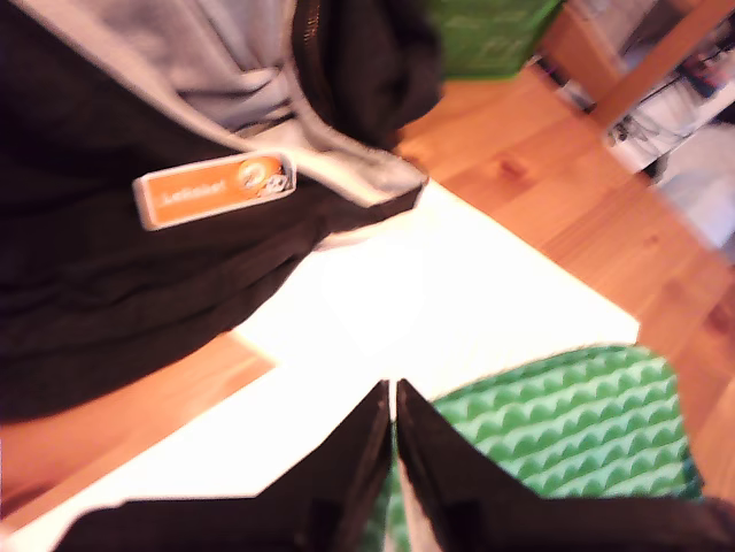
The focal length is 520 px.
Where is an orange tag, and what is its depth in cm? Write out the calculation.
Location: (175, 196)
Opposite edges: (138, 205), (293, 166)
Span in the image = √((293 - 138)² + (205 - 166)²) = 160 px
True span ≈ 10.3 cm
Distance = focal length × true span / span in the image = 520 × 10.3 / 160 = 33.5 cm
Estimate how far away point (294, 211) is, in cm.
34.7
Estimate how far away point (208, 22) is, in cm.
29.1
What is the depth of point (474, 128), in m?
0.486
